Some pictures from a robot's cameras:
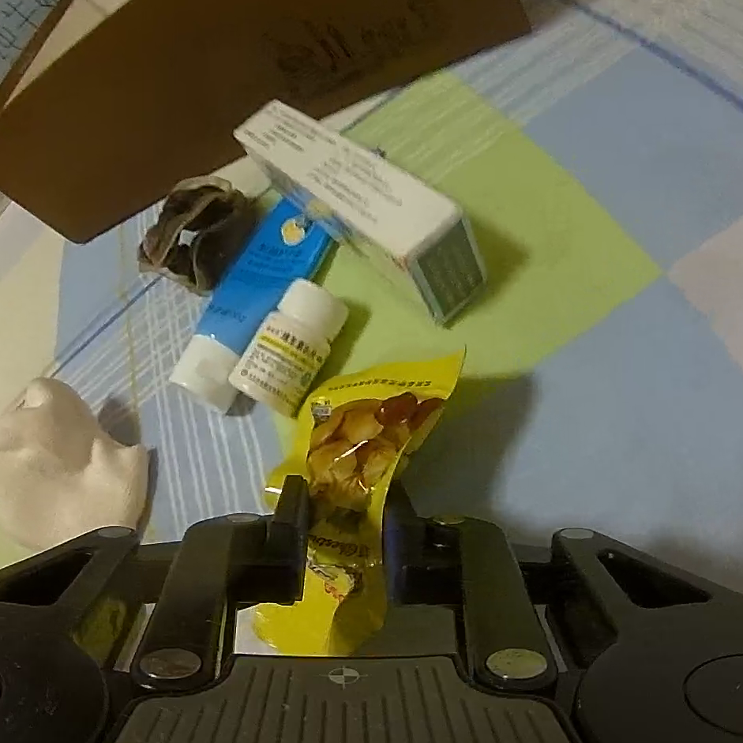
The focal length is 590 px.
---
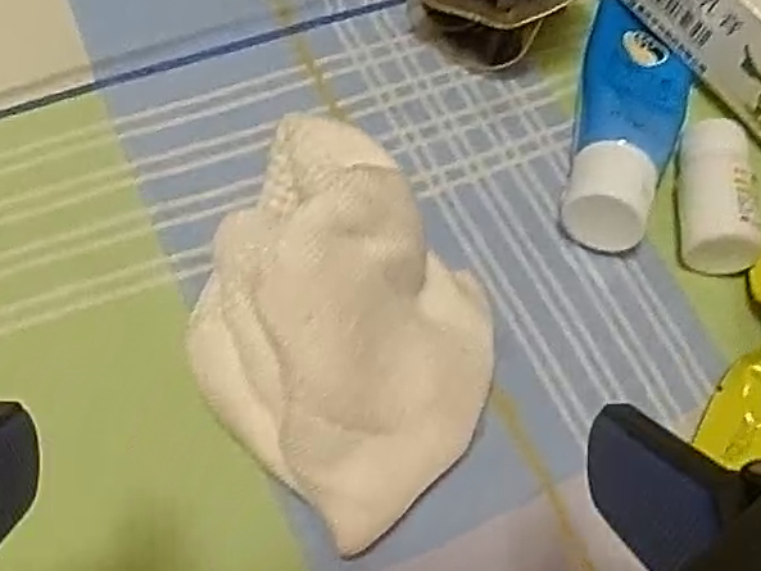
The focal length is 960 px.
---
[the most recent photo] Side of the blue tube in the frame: right.
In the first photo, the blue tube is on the left.
